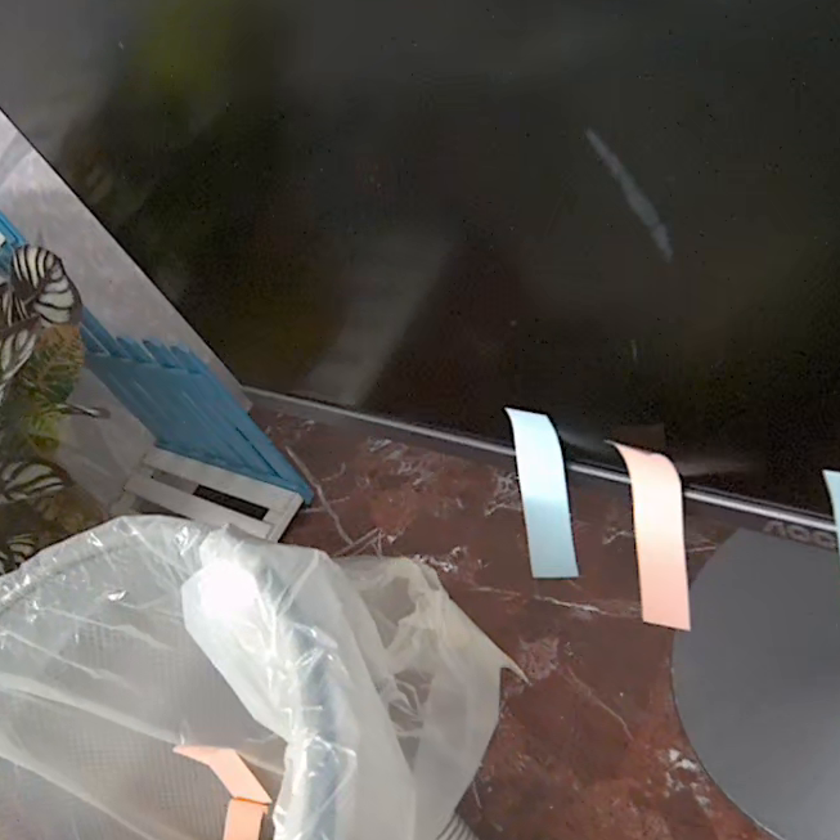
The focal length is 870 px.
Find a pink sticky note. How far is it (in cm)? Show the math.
Pixel: (651, 472)
Edge pixels: (644, 451), (675, 628)
Size in the image = √((675 − 644)² + (628 − 451)²) = 180 px
Real size ≈ 6.4 cm
Depth = focal length × real size / size in the image = 870 × 6.4 / 180 = 30.9 cm
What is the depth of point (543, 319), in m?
0.277
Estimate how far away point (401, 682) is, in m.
0.291
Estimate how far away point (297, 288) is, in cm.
35.6
